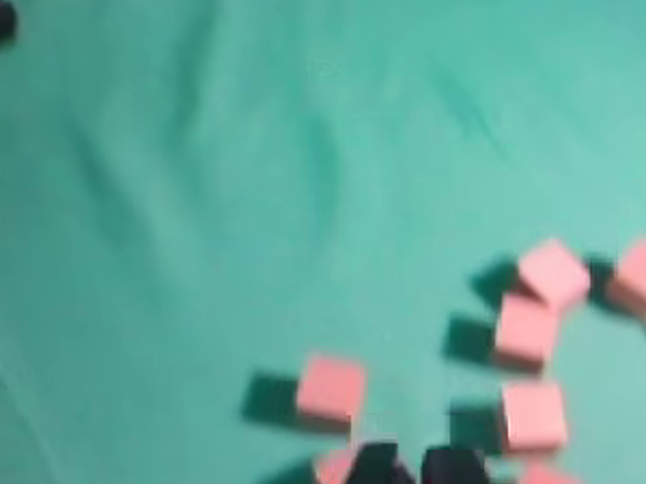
**distance camera the spot at (110,1)
Report lengths in cm. Just the number.**
73.8

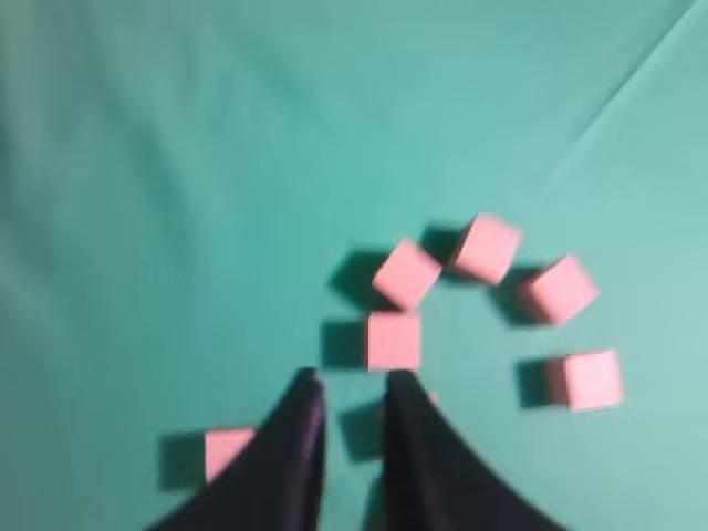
**distance camera the spot at (193,482)
Report lengths in cm. Just the number.**
31.1

